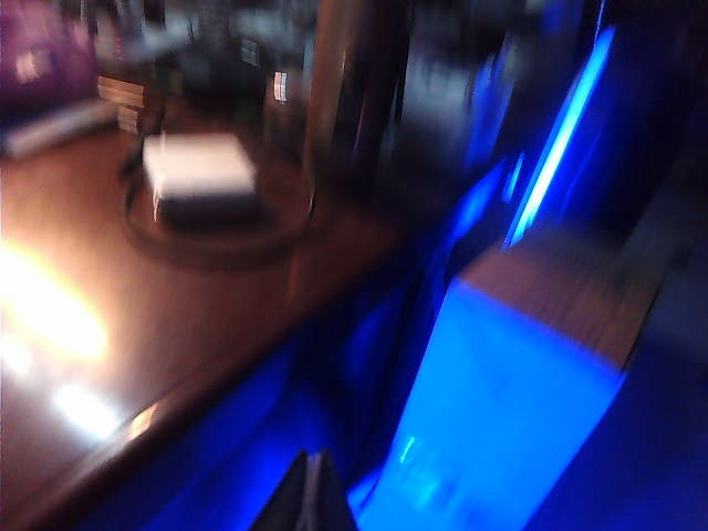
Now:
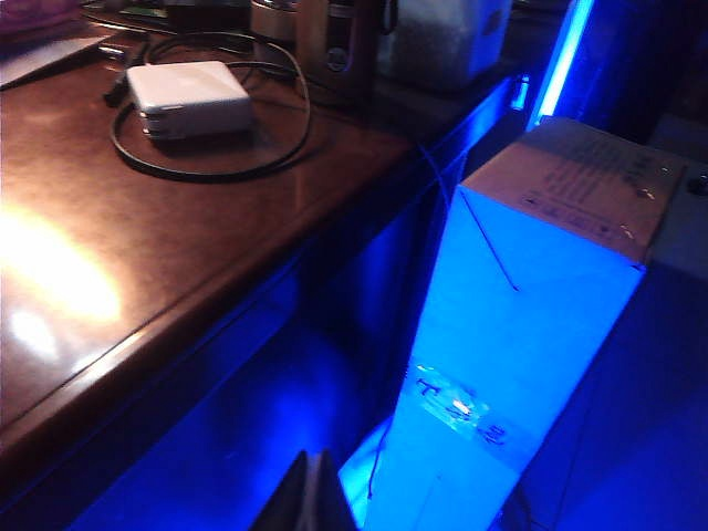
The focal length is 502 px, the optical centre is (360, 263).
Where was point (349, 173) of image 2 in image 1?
[348, 256]
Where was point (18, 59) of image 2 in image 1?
[36, 121]
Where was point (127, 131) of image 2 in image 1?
[137, 205]
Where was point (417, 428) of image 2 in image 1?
[399, 510]
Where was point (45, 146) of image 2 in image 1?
[58, 213]
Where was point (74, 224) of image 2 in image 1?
[83, 296]
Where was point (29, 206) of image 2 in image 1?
[39, 276]
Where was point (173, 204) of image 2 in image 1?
[178, 281]
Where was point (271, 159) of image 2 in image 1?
[275, 238]
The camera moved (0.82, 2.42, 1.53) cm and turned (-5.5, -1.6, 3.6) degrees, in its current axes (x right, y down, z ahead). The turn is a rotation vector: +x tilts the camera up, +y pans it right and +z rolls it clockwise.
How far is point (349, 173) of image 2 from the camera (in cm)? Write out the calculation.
Same point in image 1: (348, 256)
Lens distortion: small
Without the rotation = (348, 256) rotated by (5.5, 1.6, -3.6) degrees = (360, 208)
Parallax in y = 208 - 173 = 35 px
Pixels from centre = 208 - 263 = -55 px
Depth = (focal length × move down - pixels from centre × move ahead) / parallax = (502 × 2.42 - (-55) × 1.53) / 35 = (1214.84 - (-84.15)) / 35 = 1298.99 / 35 = 37.1 cm
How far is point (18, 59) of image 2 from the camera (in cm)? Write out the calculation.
Same point in image 1: (36, 121)
Lens distortion: small
Without the rotation = (36, 121) rotated by (5.5, 1.6, -3.6) degrees = (36, 91)
Parallax in y = 91 - 59 = 32 px
Pixels from centre = 91 - 263 = -172 px
Depth = (focal length × move down - pixels from centre × move ahead) / parallax = (502 × 2.42 - (-172) × 1.53) / 32 = (1214.84 - (-263.16)) / 32 = 1478 / 32 = 46.2 cm
